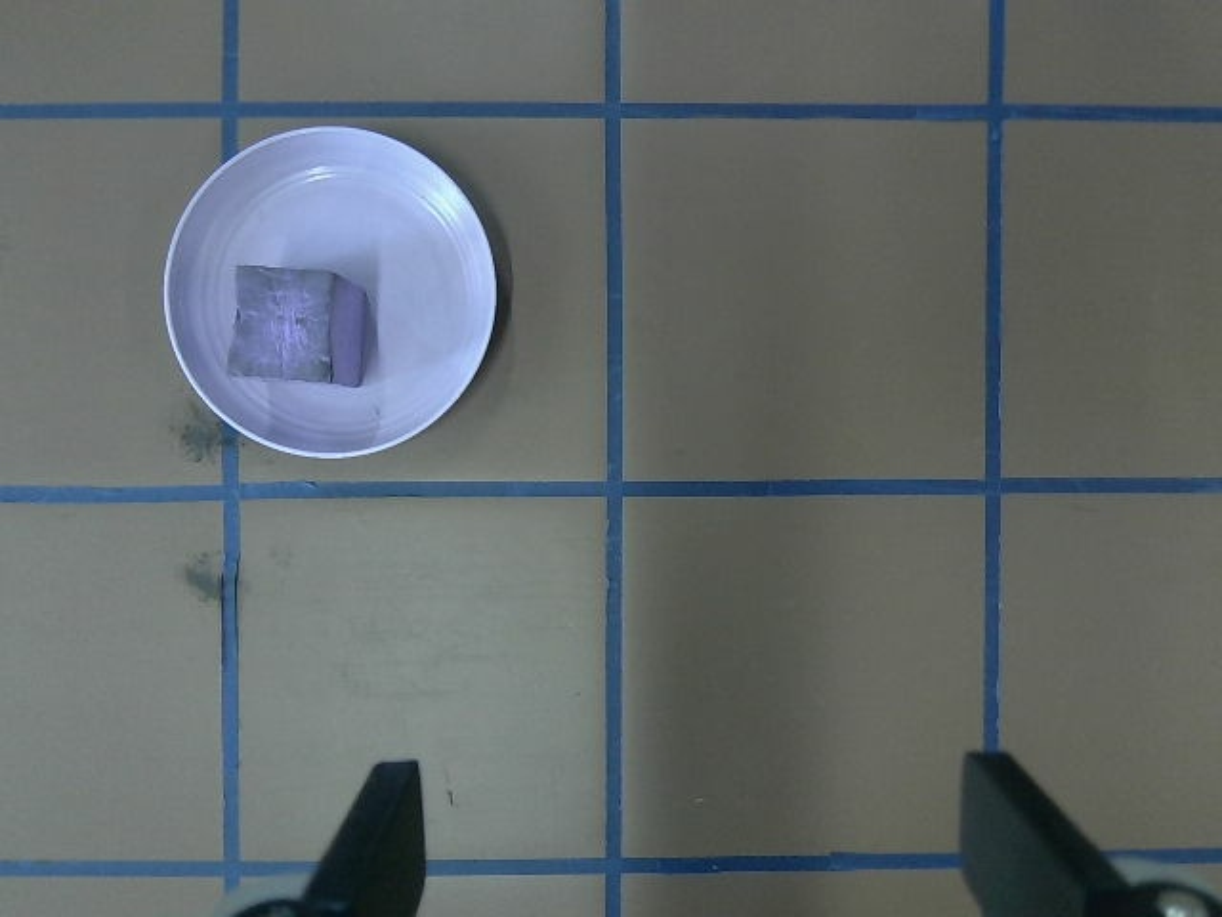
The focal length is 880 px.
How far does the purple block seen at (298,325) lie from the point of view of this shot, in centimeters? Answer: approx. 49 centimeters
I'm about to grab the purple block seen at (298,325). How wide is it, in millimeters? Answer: approx. 76 millimeters
